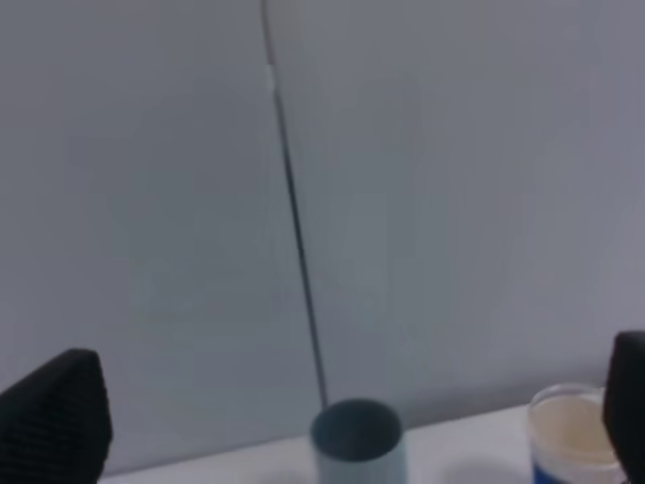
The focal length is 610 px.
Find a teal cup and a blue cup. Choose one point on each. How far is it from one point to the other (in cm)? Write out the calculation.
Teal cup: pixel (359, 444), depth: about 45.6 cm
Blue cup: pixel (566, 434), depth: about 41.1 cm
Gap across the image: about 13.7 cm
Depth gap = 45.6 - 41.1 = 4.5 cm
Distance = sqrt(gap across the image^2 + depth gap^2) = sqrt(13.7^2 + 4.5^2) = 14.4 cm
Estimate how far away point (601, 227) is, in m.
0.576
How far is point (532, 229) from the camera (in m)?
0.565
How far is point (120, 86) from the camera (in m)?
0.467
